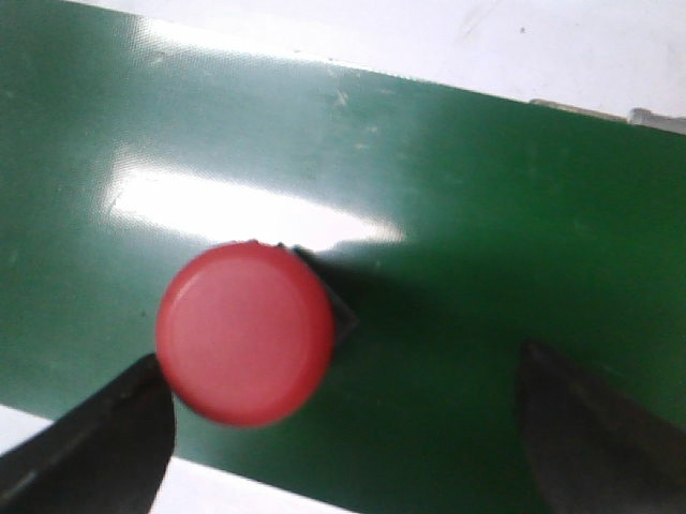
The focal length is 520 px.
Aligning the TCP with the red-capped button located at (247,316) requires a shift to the left.
